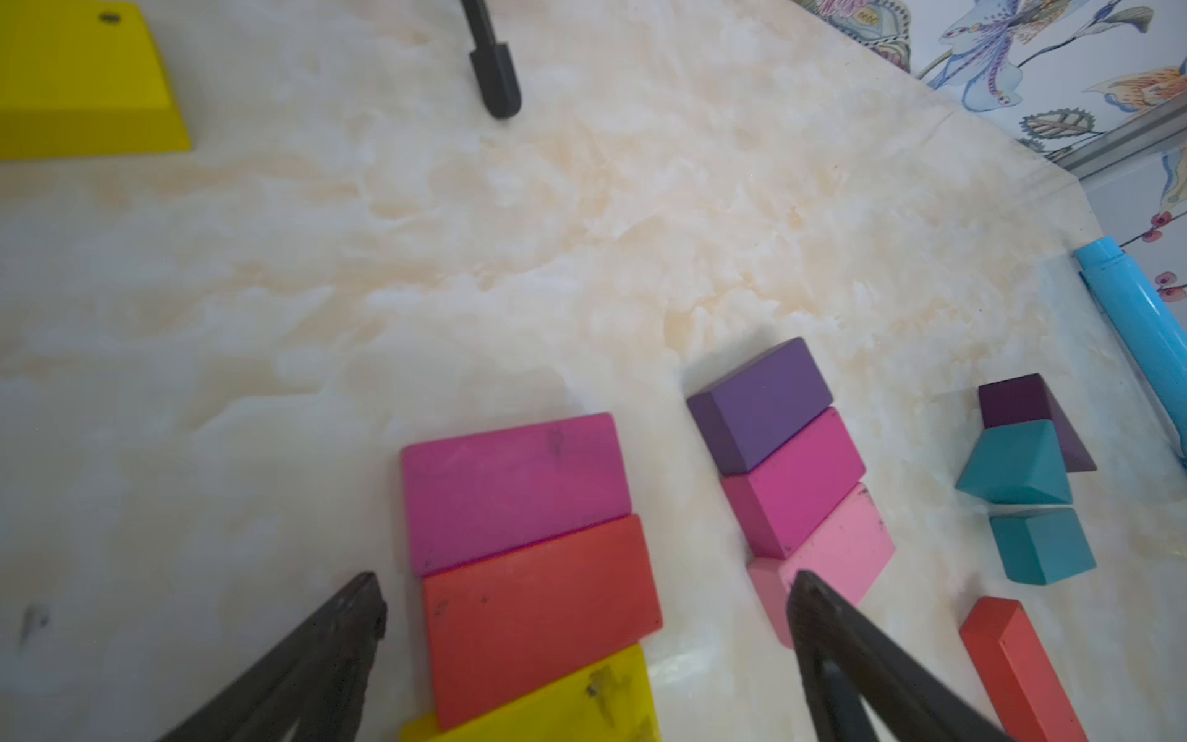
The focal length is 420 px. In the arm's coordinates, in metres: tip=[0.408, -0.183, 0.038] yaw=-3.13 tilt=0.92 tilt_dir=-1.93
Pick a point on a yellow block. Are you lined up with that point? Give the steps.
Yellow block: at (595, 707)
Going straight down, the gripper lands at: (562, 589)
Offset right in the image ~ 0.010 m
Offset up in the image ~ -0.025 m
Image right, in the arm's axes = (cos(yaw), sin(yaw)) = (cos(-3.13), sin(-3.13)) = (-1.000, -0.012)
Image up, in the arm's axes = (-sin(yaw), cos(yaw)) = (0.012, -1.000)
Move = offset right * image right + offset up * image up = 0.010 * (-1.000, -0.012) + (-0.025) * (0.012, -1.000) = (-0.010, 0.025) m
New position = tip + move = (0.408, -0.183) + (-0.010, 0.025) = (0.398, -0.158) m
Distance to move = sqrt((-0.010)**2 + 0.025**2) = 0.027 m
Lined up (within 0.02 m)? 0.027 >= 0.02, so no
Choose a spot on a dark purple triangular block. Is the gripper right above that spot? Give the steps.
Dark purple triangular block: at (1016, 400)
Going straight down, the gripper lands at: (562, 589)
Offset right in the image ~ 0.273 m
Offset up in the image ~ 0.077 m
Image right, in the arm's axes = (cos(yaw), sin(yaw)) = (cos(-3.13), sin(-3.13)) = (-1.000, -0.012)
Image up, in the arm's axes = (-sin(yaw), cos(yaw)) = (0.012, -1.000)
Move = offset right * image right + offset up * image up = 0.273 * (-1.000, -0.012) + 0.077 * (0.012, -1.000) = (-0.272, -0.080) m
New position = tip + move = (0.408, -0.183) + (-0.272, -0.080) = (0.136, -0.263) m
Distance to move = sqrt((-0.272)**2 + (-0.080)**2) = 0.284 m
Lined up (within 0.02 m)? 0.284 >= 0.02, so no
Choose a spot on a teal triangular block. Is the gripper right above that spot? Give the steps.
Teal triangular block: at (1016, 472)
Going straight down, the gripper lands at: (562, 589)
Offset right in the image ~ 0.231 m
Offset up in the image ~ 0.036 m
Image right, in the arm's axes = (cos(yaw), sin(yaw)) = (cos(-3.13), sin(-3.13)) = (-1.000, -0.012)
Image up, in the arm's axes = (-sin(yaw), cos(yaw)) = (0.012, -1.000)
Move = offset right * image right + offset up * image up = 0.231 * (-1.000, -0.012) + 0.036 * (0.012, -1.000) = (-0.231, -0.039) m
New position = tip + move = (0.408, -0.183) + (-0.231, -0.039) = (0.177, -0.222) m
Distance to move = sqrt((-0.231)**2 + (-0.039)**2) = 0.234 m
Lined up (within 0.02 m)? 0.234 >= 0.02, so no
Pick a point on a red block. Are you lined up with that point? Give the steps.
Red block: at (1003, 645)
Going straight down, the gripper lands at: (562, 589)
Offset right in the image ~ 0.198 m
Offset up in the image ~ -0.029 m
Image right, in the arm's axes = (cos(yaw), sin(yaw)) = (cos(-3.13), sin(-3.13)) = (-1.000, -0.012)
Image up, in the arm's axes = (-sin(yaw), cos(yaw)) = (0.012, -1.000)
Move = offset right * image right + offset up * image up = 0.198 * (-1.000, -0.012) + (-0.029) * (0.012, -1.000) = (-0.198, 0.027) m
New position = tip + move = (0.408, -0.183) + (-0.198, 0.027) = (0.210, -0.156) m
Distance to move = sqrt((-0.198)**2 + 0.027**2) = 0.200 m
Lined up (within 0.02 m)? 0.200 >= 0.02, so no
